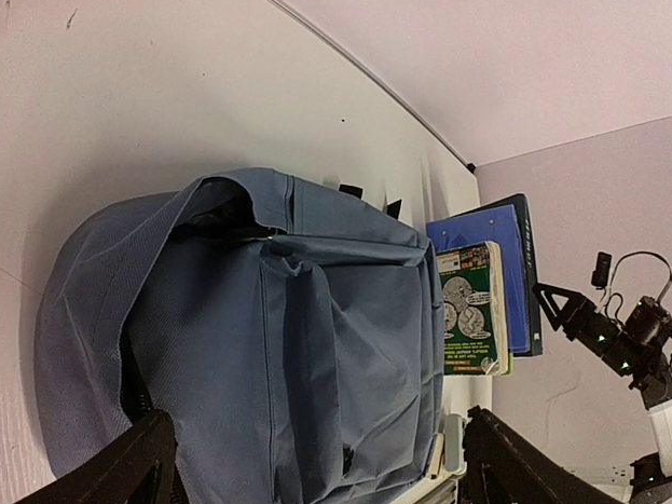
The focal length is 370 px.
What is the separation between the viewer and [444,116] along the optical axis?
0.76 metres

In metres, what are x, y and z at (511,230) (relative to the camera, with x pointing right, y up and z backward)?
(0.279, 0.033, -0.538)

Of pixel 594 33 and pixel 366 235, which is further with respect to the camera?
pixel 594 33

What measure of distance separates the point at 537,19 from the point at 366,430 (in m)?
0.65

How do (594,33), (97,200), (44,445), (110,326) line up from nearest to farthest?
(110,326)
(44,445)
(97,200)
(594,33)

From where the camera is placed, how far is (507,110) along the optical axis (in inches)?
28.39

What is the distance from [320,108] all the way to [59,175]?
0.34 meters

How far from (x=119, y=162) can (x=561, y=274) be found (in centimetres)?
91.7

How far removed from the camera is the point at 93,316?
0.13m

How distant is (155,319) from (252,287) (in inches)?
3.49

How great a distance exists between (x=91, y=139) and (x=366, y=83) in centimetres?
45.6

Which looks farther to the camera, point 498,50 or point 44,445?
point 498,50

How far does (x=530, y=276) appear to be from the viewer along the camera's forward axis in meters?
0.54

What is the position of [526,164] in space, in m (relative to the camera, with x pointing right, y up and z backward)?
(0.522, 0.235, -0.892)

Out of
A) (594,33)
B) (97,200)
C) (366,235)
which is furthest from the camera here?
(594,33)

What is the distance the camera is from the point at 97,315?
0.13 m

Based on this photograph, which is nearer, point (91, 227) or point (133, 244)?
point (133, 244)

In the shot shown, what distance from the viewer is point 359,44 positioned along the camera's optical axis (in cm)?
55.7

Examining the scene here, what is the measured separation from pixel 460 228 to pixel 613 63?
1.591 ft

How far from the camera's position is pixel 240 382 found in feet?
0.80

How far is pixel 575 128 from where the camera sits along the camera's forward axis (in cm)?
76.0

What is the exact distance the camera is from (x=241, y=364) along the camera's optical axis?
9.72 inches

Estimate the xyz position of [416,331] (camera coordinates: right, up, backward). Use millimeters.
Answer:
(85, -84, -374)
